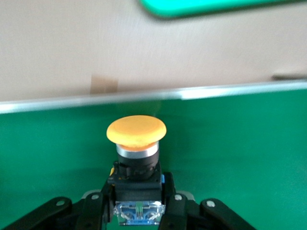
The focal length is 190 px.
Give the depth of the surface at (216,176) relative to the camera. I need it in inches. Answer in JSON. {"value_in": 6.5}
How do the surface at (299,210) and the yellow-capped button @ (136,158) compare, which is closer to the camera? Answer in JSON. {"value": "yellow-capped button @ (136,158)"}
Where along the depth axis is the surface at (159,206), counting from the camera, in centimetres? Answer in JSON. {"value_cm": 13.0}
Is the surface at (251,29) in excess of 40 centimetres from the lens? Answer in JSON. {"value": false}
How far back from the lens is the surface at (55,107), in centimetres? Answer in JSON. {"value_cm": 15.2}
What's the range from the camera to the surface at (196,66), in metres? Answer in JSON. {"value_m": 0.203}
